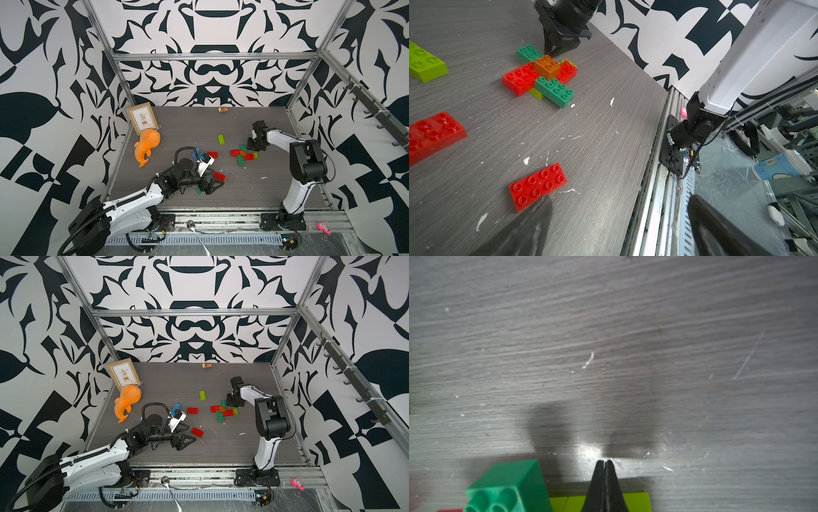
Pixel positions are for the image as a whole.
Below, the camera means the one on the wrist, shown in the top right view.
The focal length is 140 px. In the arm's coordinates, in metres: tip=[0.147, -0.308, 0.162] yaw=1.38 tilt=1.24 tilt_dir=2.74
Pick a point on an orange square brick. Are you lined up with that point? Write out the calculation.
Orange square brick: pixel (547, 66)
Spot straight below the gripper: (562, 230)
Gap right in the picture ≈ -0.096 m
Gap up in the picture ≈ 0.225 m
Picture right, in the arm's axes = (cos(yaw), sin(yaw)) = (cos(1.38), sin(1.38)) = (0.190, 0.982)
Picture up, in the arm's axes = (-sin(yaw), cos(yaw)) = (-0.982, 0.190)
Move = gap right × picture right + gap up × picture up = -0.096 × (0.190, 0.982) + 0.225 × (-0.982, 0.190) = (-0.239, -0.052) m
New position = tip + move = (0.147, -0.308) + (-0.239, -0.052) = (-0.092, -0.360) m
Distance to move = √((-0.239)² + (-0.052)²) = 0.245 m
Lined up (within 0.02 m)? 0.245 ≥ 0.02, so no
